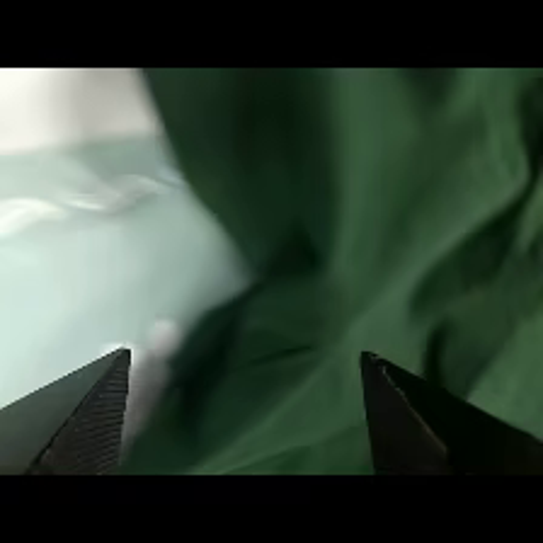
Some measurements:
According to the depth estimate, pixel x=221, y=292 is 24 centimeters from the camera.
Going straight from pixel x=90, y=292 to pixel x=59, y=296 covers 1 centimeter.
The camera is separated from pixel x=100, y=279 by 21 centimeters.
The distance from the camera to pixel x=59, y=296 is 20 centimeters.
